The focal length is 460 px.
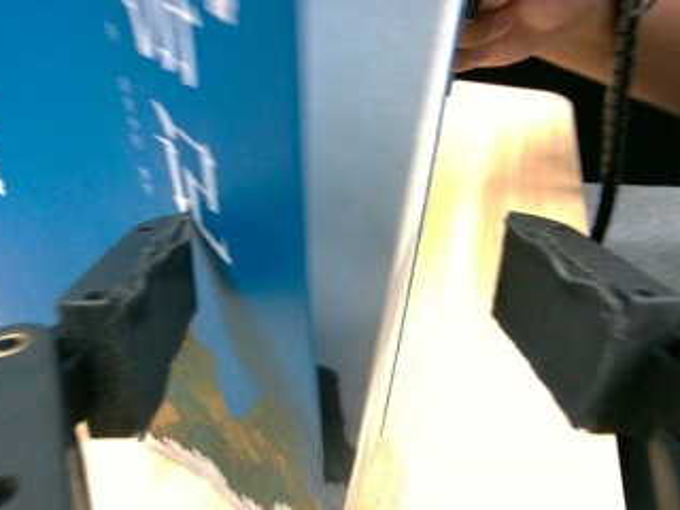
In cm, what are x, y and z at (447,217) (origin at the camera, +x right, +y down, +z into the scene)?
(7.0, -2.4, 30.8)

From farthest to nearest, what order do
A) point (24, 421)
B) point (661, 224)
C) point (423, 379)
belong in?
point (661, 224)
point (423, 379)
point (24, 421)

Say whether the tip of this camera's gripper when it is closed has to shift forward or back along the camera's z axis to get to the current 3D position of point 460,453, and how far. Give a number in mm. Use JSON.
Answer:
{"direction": "forward", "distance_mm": 84}

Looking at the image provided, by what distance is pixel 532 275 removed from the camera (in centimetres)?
8.2

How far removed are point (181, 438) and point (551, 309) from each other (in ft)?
0.49

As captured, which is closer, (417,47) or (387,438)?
(417,47)

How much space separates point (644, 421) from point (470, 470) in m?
0.14

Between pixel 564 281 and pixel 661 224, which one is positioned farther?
pixel 661 224

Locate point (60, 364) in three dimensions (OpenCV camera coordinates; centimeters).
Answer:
(-4.0, 1.6, 6.3)

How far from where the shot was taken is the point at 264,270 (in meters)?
0.10

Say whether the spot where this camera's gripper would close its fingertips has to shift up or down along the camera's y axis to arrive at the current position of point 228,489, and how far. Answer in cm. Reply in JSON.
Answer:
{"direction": "down", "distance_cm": 8.9}

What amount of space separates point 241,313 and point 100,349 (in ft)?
0.16

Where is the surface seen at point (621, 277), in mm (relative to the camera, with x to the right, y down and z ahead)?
(41, 3, 69)

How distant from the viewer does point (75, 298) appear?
66 millimetres

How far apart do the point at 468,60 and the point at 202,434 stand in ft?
0.66

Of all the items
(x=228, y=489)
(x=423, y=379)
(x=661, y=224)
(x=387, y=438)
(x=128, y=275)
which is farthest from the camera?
(x=661, y=224)

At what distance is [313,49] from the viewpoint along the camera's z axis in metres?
0.08

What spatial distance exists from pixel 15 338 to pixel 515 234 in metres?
0.08

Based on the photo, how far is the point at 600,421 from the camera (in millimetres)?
71

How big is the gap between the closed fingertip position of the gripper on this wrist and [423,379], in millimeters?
128

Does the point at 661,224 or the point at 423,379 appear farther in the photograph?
the point at 661,224

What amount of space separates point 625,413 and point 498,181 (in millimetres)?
287

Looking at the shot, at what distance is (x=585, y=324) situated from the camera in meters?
0.07

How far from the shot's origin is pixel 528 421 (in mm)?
207

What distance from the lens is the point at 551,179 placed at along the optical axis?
341 millimetres

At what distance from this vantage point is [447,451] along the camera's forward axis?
7.75 inches

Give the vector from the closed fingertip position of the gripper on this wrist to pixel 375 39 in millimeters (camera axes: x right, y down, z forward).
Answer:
(1, -37, -37)
